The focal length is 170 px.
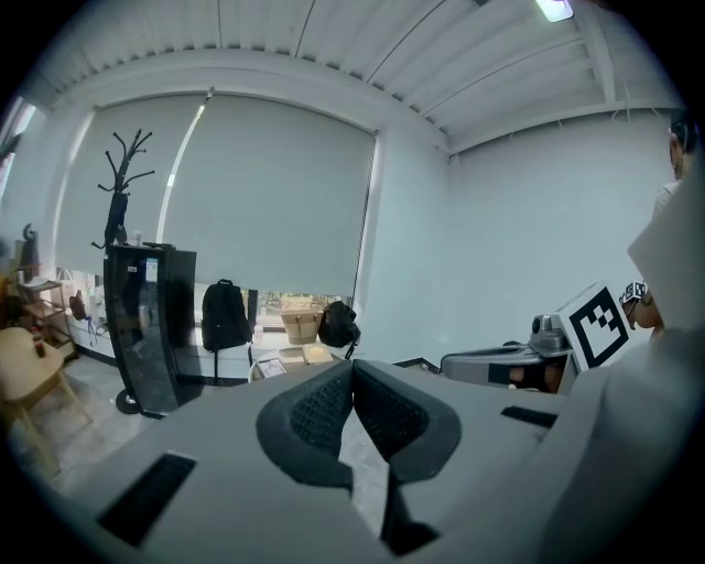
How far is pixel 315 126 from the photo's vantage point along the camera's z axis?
4.347 ft

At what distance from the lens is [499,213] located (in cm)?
138.6

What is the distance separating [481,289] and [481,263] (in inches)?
11.03

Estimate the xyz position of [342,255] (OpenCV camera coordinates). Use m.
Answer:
(-0.098, -0.239, 1.608)

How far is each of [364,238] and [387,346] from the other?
3.811ft

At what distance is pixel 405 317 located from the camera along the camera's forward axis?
176.6cm

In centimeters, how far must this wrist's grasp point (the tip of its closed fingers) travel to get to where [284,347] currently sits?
135.8

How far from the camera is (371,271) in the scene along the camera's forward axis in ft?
4.956

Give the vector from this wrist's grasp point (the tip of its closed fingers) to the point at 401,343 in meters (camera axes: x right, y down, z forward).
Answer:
(0.552, 0.670, 1.678)

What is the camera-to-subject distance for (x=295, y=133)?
4.140ft

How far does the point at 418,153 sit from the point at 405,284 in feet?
5.163

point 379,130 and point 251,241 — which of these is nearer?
point 251,241

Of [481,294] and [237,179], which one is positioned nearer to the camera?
[237,179]

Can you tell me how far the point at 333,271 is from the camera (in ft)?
5.210

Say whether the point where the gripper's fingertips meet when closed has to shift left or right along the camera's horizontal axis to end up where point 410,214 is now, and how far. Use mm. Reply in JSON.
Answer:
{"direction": "right", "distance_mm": 608}

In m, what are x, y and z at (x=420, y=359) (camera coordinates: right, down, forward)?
(0.892, 1.052, 1.980)

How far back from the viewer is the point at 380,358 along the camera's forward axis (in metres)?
1.677

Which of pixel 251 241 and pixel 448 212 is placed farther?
pixel 448 212

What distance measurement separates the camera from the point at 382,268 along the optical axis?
1.560 metres

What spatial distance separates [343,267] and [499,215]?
70.21 inches

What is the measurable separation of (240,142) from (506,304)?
2931mm

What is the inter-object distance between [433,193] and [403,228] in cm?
72.1

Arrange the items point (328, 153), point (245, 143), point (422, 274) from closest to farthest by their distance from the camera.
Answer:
1. point (245, 143)
2. point (328, 153)
3. point (422, 274)

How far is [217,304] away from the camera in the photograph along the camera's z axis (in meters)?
1.028

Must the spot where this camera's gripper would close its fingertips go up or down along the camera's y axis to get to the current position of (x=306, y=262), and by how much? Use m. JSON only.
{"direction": "up", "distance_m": 0.205}

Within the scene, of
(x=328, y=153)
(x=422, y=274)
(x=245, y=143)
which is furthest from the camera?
(x=422, y=274)

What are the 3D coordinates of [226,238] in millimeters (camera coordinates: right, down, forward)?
(-1021, -334, 1152)
